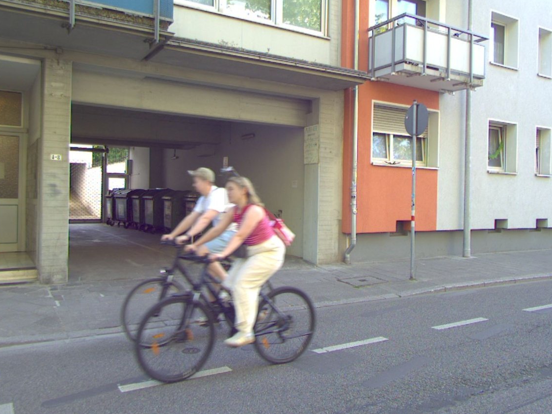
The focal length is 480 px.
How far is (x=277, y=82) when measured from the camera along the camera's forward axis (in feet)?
31.3

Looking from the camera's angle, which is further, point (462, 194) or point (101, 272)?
point (462, 194)

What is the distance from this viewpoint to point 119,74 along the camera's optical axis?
8.39 metres

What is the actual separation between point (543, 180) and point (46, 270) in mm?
13250

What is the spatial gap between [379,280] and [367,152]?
3061 millimetres

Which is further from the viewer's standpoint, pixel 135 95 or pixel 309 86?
pixel 309 86

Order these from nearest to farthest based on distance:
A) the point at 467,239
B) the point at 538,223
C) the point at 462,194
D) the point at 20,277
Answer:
the point at 20,277 → the point at 462,194 → the point at 467,239 → the point at 538,223

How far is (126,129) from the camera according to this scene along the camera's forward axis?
42.8 feet

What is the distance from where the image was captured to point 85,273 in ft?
26.1

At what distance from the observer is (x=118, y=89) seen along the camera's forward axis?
842 centimetres

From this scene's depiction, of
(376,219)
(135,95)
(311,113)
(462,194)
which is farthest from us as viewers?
(462,194)

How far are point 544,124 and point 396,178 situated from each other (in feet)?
20.2

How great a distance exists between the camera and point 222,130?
14.2 meters

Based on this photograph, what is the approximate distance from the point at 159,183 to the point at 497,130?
12.3m

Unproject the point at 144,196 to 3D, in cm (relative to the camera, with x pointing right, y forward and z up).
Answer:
(-443, 1623, 32)

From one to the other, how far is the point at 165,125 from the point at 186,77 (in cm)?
517

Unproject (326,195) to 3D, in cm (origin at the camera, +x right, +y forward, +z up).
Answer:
(106, 1023, 24)

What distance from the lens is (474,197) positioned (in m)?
12.6

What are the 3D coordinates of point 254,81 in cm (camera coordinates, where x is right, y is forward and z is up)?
(-42, 922, 232)

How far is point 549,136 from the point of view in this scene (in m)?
14.2

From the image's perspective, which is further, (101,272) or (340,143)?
(340,143)

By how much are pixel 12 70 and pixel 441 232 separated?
9.96 m

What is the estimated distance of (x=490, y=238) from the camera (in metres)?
13.3
